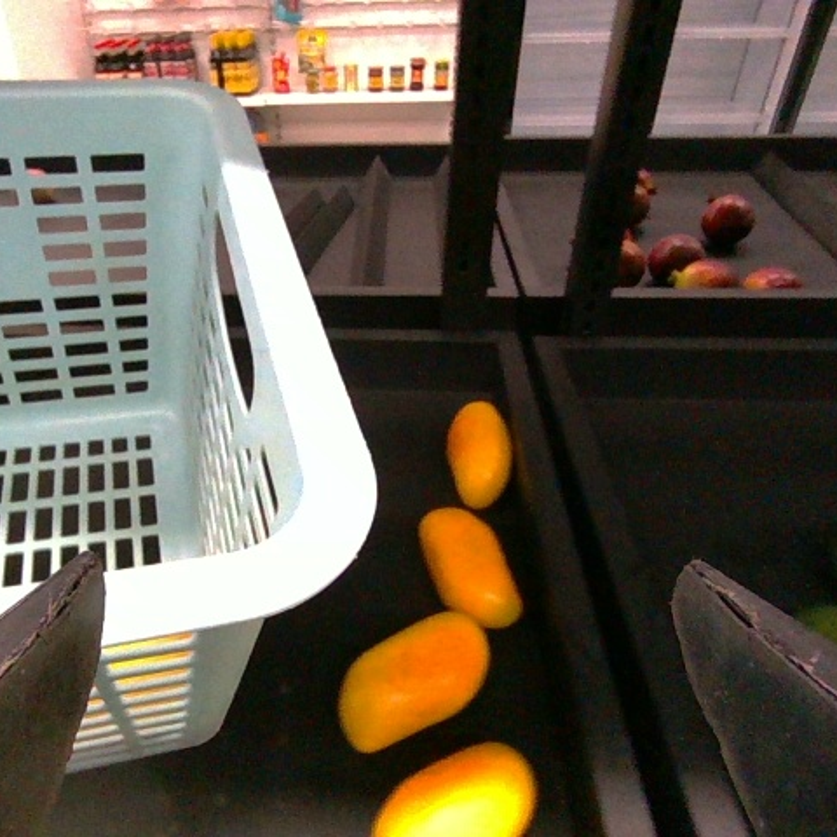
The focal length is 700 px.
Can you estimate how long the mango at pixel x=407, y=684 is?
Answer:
12 centimeters
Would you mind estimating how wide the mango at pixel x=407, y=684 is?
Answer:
6 centimeters
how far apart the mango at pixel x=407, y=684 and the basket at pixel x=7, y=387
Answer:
31 centimeters
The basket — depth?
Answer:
40 centimeters
